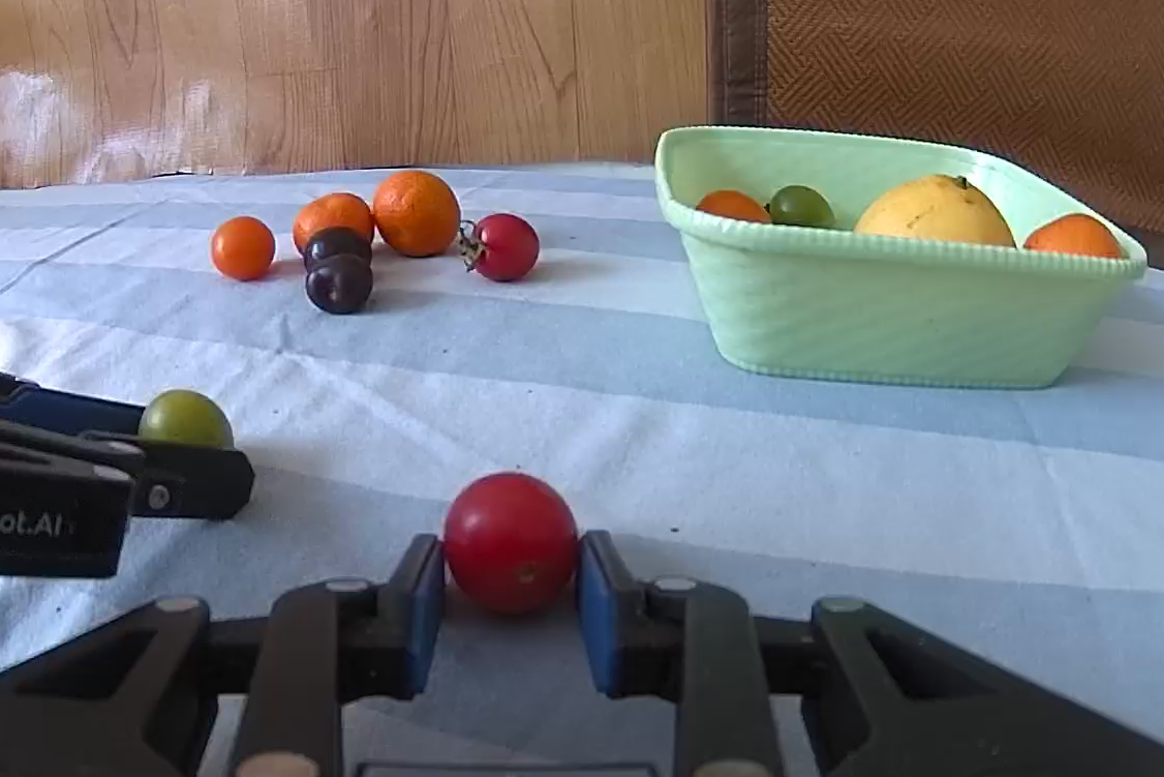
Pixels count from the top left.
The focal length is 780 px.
Input: Toward which side of the image, left or right, must the yellow fruit at (932, 210) move to be horizontally centred?
Output: left
Input: To end up at the red tomato at (511, 541), should the yellow fruit at (932, 210) be nudged left or right?
Output: left
Input: Is the red tomato at (511, 541) less broad than 10 mm? True or false?
Output: False
